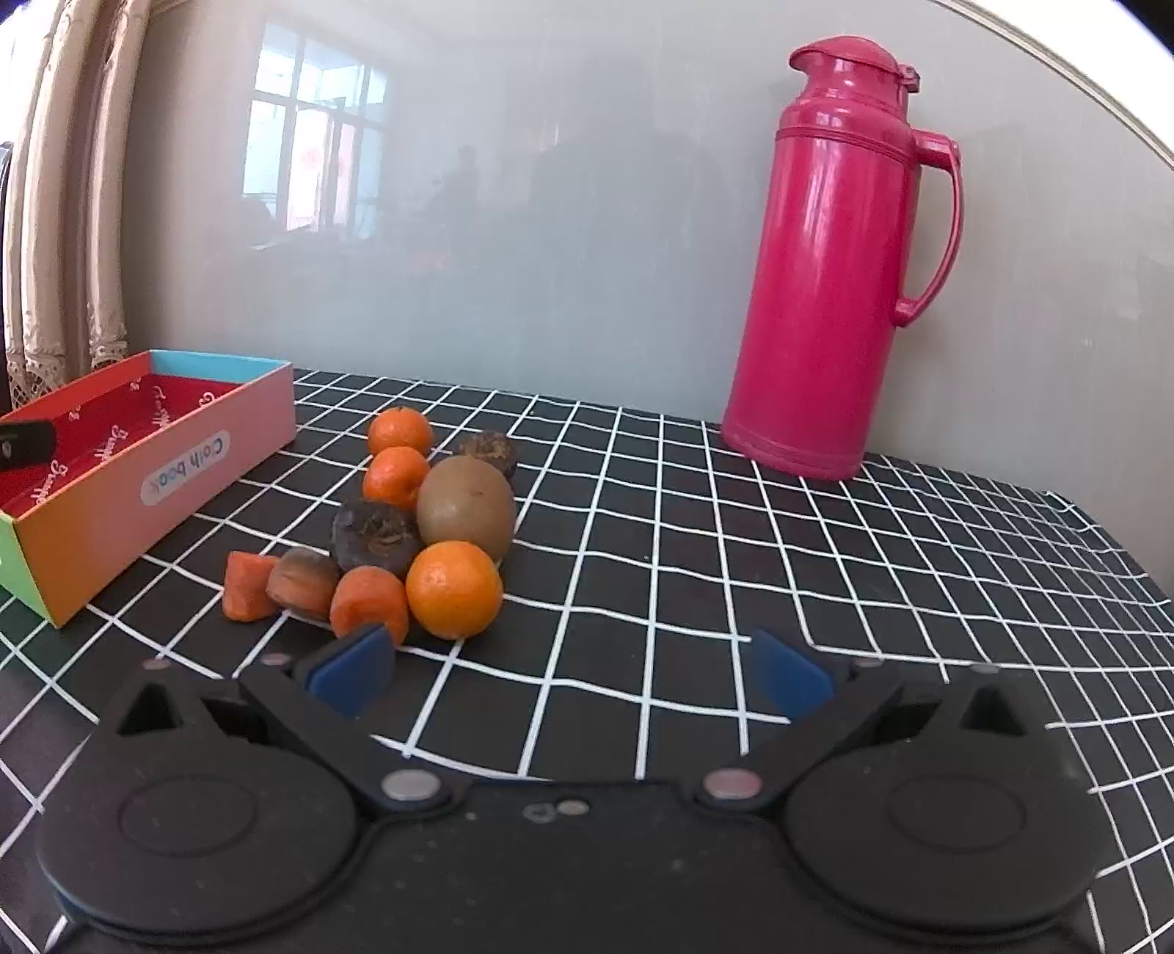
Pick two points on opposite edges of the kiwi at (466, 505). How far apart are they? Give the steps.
Actual size ≈ 4.8 cm
Edges: (418, 492), (515, 519)
Size in pixels = √((515 - 418)² + (519 - 492)²) = 101 px
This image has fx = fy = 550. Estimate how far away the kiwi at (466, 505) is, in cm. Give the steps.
Distance from the camera = focal length · actual size / size in pixels = 550 · 4.8 / 101 = 26.1 cm
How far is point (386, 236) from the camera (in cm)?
49.4
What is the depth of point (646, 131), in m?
0.42
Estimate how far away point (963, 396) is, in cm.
48.3
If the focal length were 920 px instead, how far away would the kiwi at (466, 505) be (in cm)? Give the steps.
Distance from the camera = focal length · actual size / size in pixels = 920 · 4.8 / 101 = 43.7 cm
